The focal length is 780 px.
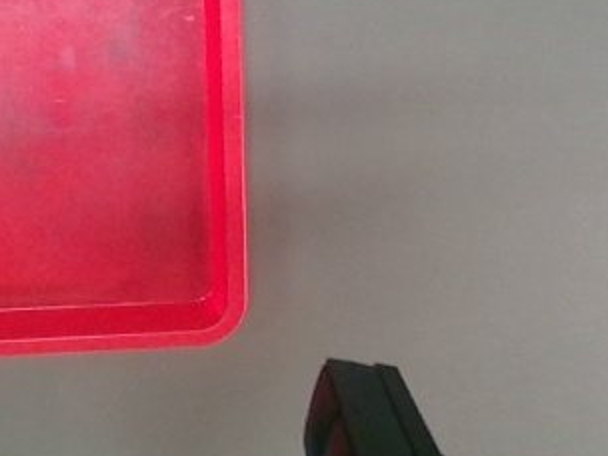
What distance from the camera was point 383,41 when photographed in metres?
0.57

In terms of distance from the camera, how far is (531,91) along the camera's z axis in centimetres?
60.5

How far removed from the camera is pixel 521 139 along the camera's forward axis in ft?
2.02

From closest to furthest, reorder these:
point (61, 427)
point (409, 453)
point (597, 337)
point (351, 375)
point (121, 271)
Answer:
point (409, 453), point (351, 375), point (121, 271), point (61, 427), point (597, 337)

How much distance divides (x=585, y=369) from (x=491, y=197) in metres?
0.18

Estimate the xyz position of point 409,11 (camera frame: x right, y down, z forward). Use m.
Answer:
(0.077, -0.159, 0.568)

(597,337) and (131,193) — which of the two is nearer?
(131,193)

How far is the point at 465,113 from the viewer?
60.2 centimetres

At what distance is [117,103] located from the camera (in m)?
0.55

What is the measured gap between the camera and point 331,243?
61.9cm

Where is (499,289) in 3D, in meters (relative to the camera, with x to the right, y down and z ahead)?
(0.154, 0.047, 0.657)

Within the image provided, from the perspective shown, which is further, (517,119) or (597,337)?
(597,337)

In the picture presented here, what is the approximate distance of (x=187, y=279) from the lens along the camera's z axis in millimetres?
606

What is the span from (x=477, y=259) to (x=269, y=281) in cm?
16.6

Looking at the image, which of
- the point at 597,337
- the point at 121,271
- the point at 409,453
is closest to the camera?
the point at 409,453

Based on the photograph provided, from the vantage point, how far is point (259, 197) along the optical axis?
59.6cm

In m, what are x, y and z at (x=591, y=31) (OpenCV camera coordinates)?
(0.213, -0.148, 0.597)

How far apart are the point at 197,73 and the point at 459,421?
367 millimetres

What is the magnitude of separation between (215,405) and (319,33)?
1.022 feet

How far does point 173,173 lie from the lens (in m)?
0.58

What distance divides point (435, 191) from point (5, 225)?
331mm

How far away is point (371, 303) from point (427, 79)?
0.18 meters

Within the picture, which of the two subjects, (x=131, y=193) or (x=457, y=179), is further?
(x=457, y=179)
